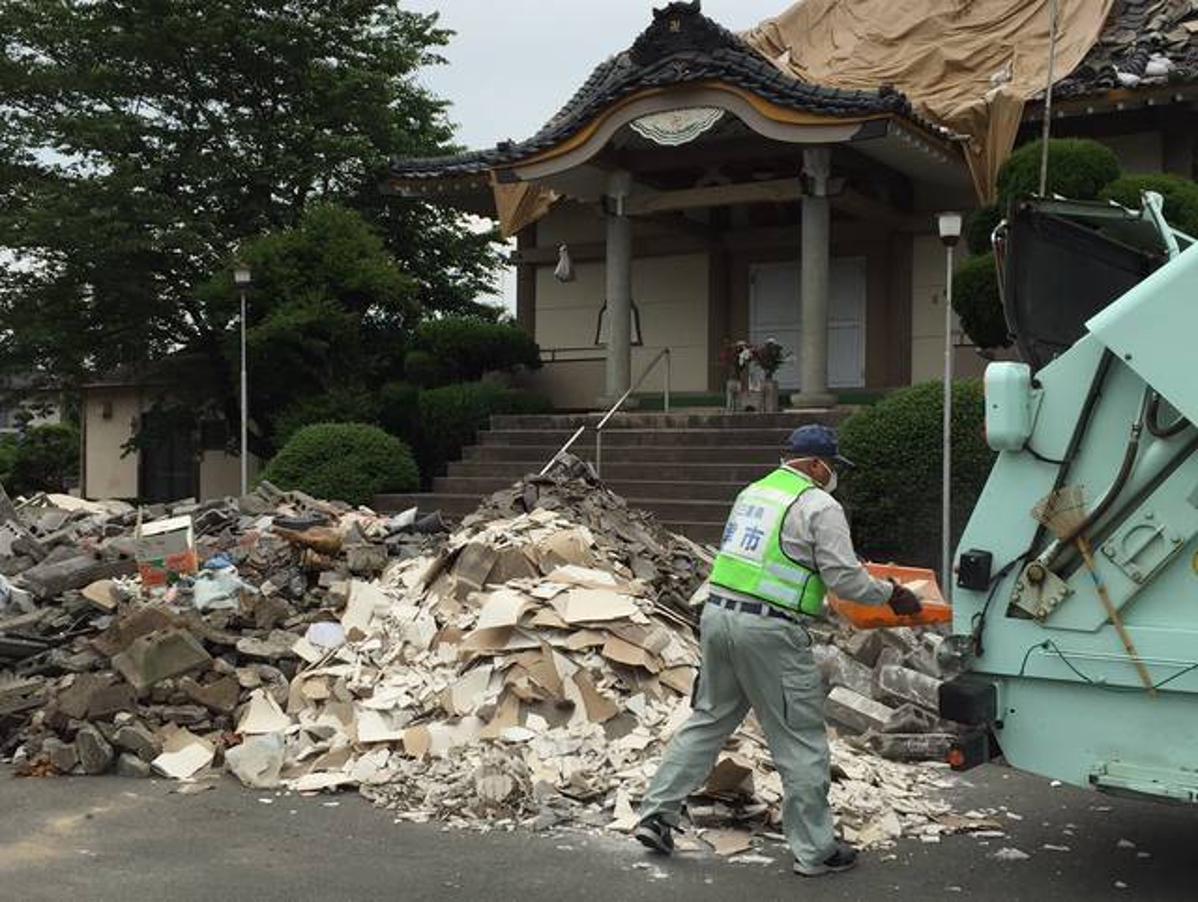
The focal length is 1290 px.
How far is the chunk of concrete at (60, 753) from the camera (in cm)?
654.3
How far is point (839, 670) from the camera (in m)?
7.379
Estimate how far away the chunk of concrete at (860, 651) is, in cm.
777.3
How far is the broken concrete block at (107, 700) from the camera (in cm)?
681.6
